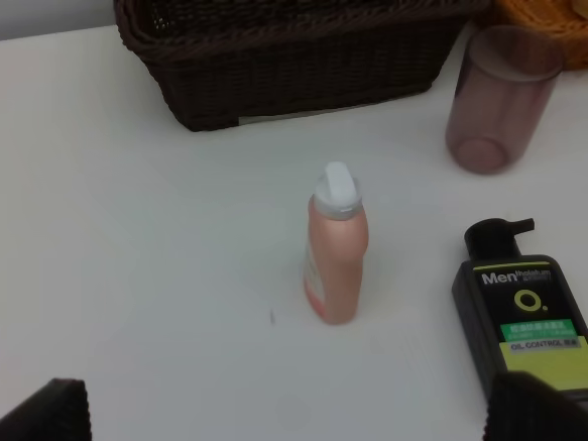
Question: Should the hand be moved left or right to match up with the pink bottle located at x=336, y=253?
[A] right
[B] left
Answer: [A]

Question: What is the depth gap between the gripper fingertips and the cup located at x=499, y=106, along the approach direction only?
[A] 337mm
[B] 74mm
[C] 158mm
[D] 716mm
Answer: [A]

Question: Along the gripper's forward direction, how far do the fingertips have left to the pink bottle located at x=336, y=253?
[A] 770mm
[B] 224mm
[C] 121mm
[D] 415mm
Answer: [B]

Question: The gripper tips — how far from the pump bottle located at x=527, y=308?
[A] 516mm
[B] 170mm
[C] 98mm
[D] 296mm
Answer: [D]

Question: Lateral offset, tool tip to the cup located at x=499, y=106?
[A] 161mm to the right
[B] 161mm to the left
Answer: [A]

